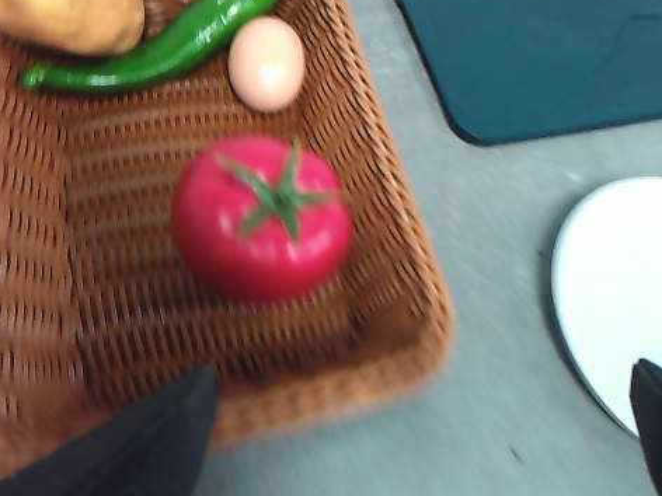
Operator: Is the green chili pepper positioned less than 7.1in from the arm's fingertips? Format: JSON
Robot: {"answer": false}
Operator: How far must the fingertips go to be at the basket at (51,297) (inches)? Format: JSON
Robot: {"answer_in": 9.6}
Operator: The gripper must shift which way to line up with the egg, left or right? Format: JSON
Robot: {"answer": "left"}
Operator: Should the gripper go up or down in the onboard camera view so it's aimed squarely at the egg? Format: JSON
Robot: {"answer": "up"}
Operator: Forward gap along the gripper's axis between gripper tips and the egg (inches)? Format: JSON
Robot: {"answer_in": 10.2}
